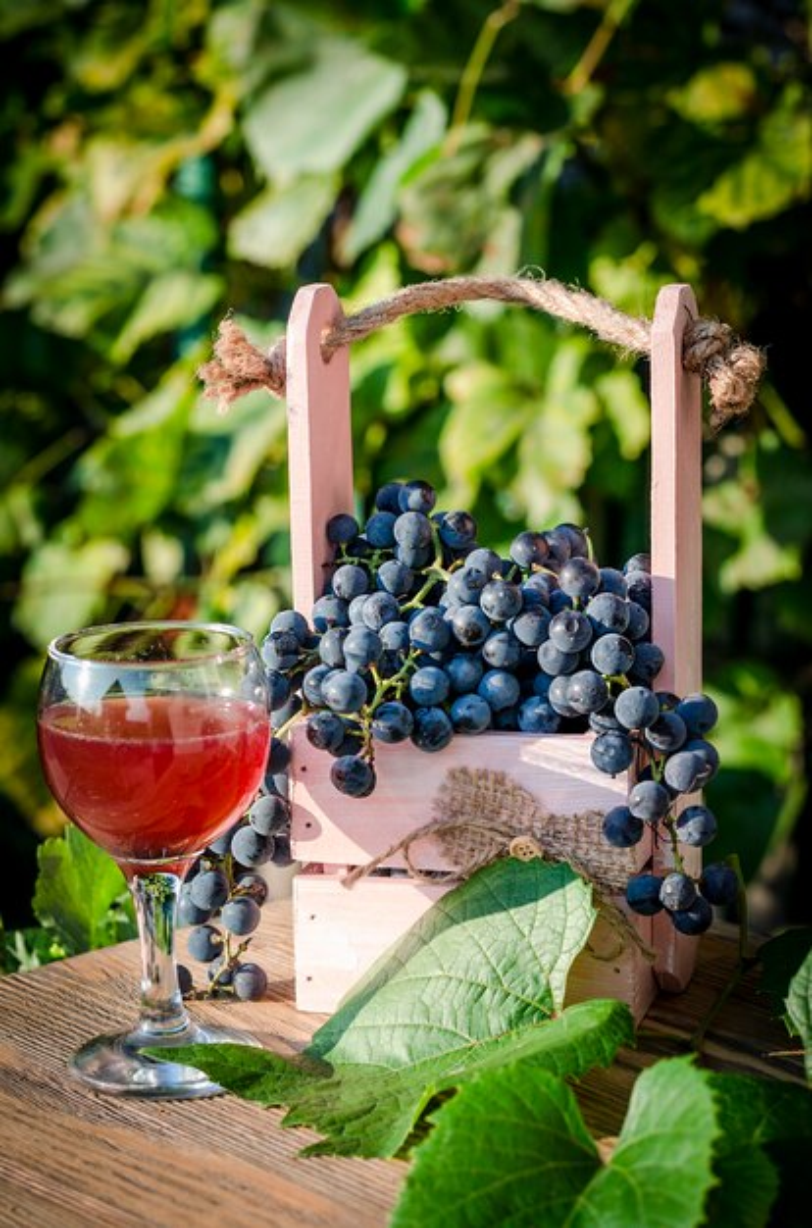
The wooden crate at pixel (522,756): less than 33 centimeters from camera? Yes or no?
No.
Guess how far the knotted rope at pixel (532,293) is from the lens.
The depth is 84.9 centimeters.
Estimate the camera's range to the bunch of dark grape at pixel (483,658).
About 81.0 centimeters from the camera.
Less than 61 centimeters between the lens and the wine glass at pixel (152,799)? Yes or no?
No.
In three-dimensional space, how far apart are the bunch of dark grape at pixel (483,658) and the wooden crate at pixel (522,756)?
roughly 3.6 centimeters
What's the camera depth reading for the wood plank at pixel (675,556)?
81.3 centimeters or so.
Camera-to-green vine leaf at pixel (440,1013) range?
Roughly 77.0 centimeters from the viewpoint.
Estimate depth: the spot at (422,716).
Close to 79.7 centimeters.
